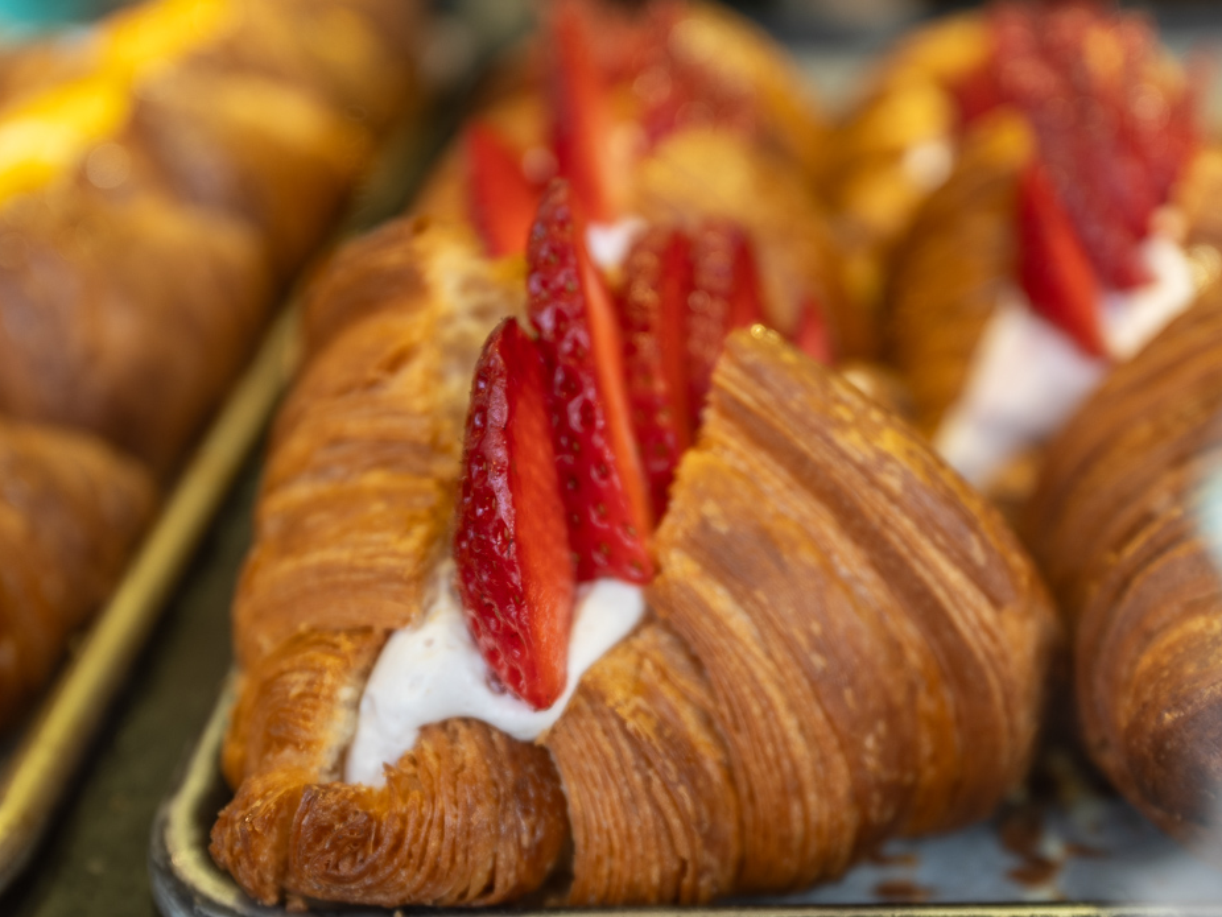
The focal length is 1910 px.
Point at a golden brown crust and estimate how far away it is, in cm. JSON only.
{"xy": [681, 690], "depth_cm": 21.6}
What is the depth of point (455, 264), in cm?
23.7
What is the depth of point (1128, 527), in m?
0.235
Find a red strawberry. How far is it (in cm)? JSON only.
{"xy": [586, 397], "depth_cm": 21.3}
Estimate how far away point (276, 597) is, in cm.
22.5
